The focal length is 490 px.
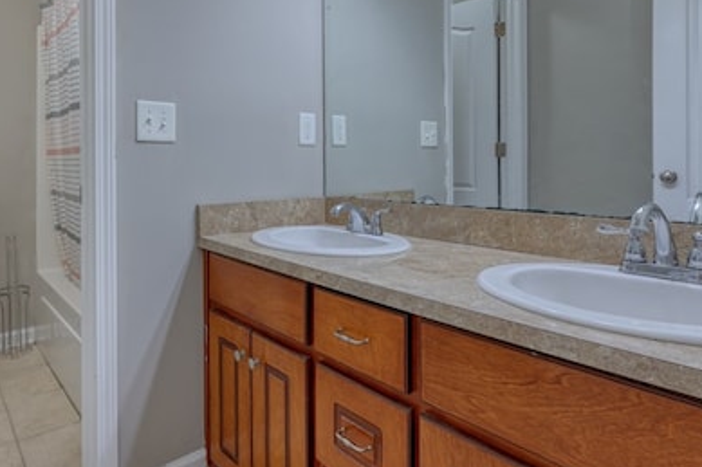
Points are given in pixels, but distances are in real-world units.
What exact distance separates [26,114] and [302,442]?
231 centimetres

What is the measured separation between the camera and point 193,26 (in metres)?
1.39

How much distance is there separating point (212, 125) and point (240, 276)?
1.62ft

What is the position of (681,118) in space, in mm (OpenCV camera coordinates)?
(693, -257, 1145)

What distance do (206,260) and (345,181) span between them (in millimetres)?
603

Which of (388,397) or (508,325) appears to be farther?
(388,397)

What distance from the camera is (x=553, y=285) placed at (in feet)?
3.61

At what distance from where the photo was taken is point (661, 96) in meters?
1.16

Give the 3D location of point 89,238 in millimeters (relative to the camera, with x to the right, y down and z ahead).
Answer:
(-722, 14, 1280)

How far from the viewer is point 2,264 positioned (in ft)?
7.88

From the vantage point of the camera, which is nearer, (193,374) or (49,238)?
(193,374)

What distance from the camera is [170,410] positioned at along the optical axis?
4.94 feet

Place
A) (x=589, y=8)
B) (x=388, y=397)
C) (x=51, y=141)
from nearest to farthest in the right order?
(x=388, y=397) → (x=589, y=8) → (x=51, y=141)

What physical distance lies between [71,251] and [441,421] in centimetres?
177

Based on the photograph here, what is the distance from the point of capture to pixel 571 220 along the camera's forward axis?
1295mm

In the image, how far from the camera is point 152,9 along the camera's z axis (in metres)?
1.30

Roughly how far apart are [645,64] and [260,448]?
1.30m

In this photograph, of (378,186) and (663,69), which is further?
(378,186)

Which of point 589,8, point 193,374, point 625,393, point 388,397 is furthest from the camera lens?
point 193,374

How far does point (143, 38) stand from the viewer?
129 cm

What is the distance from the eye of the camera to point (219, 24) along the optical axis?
1.45 metres

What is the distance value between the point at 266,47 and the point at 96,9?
0.56 m

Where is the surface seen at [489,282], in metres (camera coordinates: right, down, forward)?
(0.24, 0.08, 0.94)
